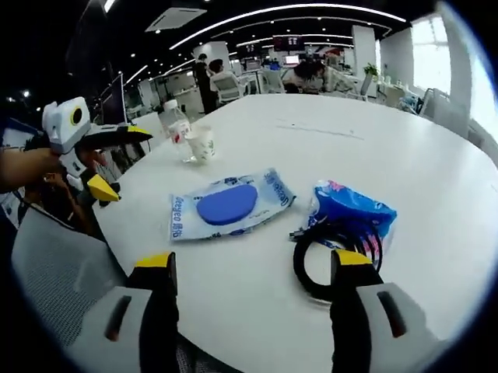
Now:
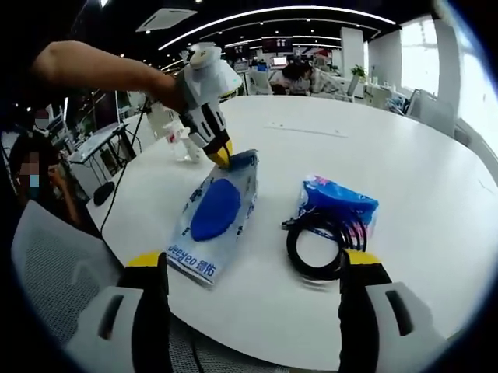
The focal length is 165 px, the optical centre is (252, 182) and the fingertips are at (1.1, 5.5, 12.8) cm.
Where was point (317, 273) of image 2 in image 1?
[324, 292]
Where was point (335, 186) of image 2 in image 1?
[350, 192]
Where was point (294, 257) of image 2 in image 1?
[300, 273]
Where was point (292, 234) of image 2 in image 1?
[301, 246]
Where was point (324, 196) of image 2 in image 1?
[338, 205]
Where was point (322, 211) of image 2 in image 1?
[334, 222]
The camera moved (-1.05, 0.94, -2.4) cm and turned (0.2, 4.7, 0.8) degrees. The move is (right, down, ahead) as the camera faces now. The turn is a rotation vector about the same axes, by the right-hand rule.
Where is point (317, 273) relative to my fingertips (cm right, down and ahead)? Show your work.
In image 1: (324, 292)
Lens distortion: too large to triangulate
Depth ≈ 17.3 cm
Right of the camera ≈ 8.3 cm
Down from the camera ≈ 11.5 cm
Offset = (right, down, depth) − fingertips = (8.3, 11.5, 17.3) − (1.1, 5.5, 12.8) = (7.2, 6.0, 4.5) cm
Would closing now pinch that exact spot? no
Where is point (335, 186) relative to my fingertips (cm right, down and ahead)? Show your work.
In image 1: (350, 192)
Lens distortion: too large to triangulate
Depth ≈ 27.1 cm
Right of the camera ≈ 15.1 cm
Down from the camera ≈ 0.6 cm
Offset = (right, down, depth) − fingertips = (15.1, 0.6, 27.1) − (1.1, 5.5, 12.8) = (14.0, -4.9, 14.3) cm
Would closing now pinch that exact spot? no
